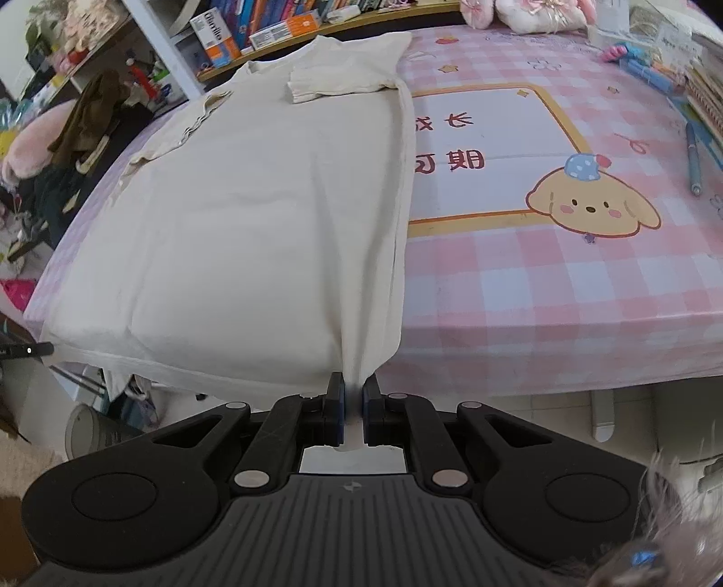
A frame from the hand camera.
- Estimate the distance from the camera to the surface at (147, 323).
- 0.256 m
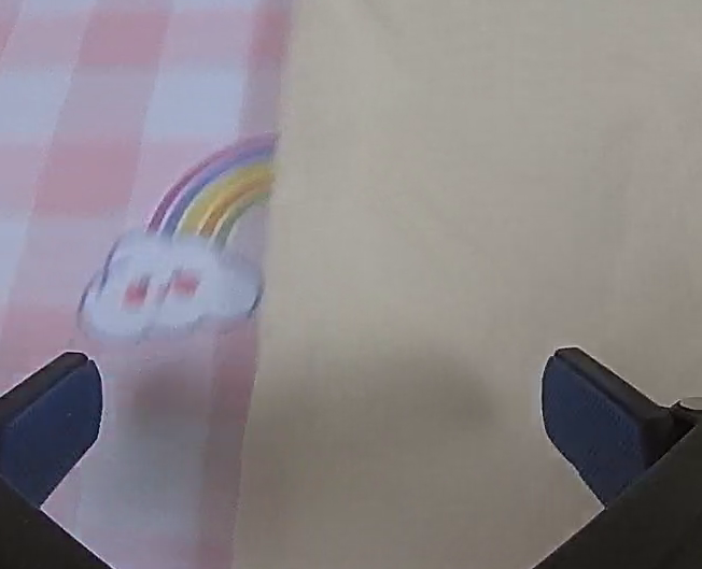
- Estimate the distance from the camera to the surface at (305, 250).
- 0.198 m
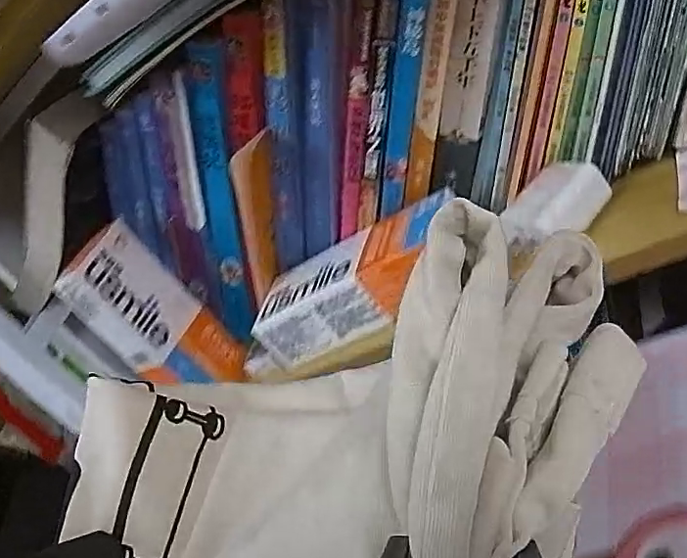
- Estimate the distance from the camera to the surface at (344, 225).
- 0.468 m
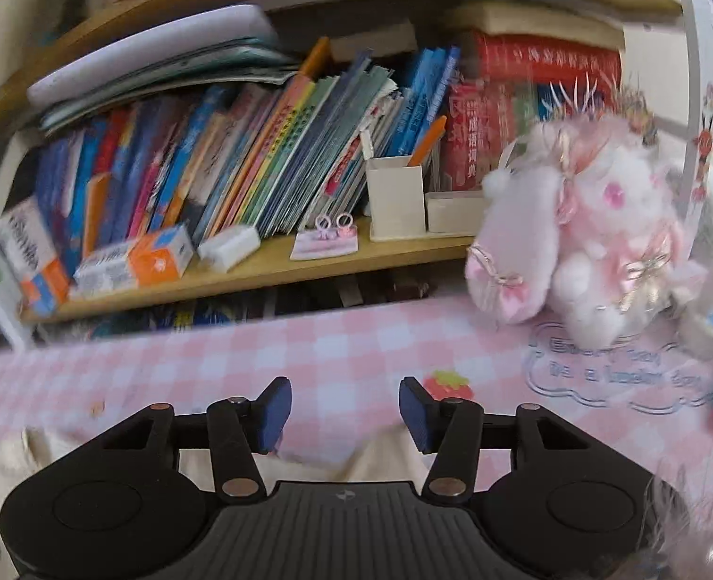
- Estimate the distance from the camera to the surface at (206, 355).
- 0.296 m
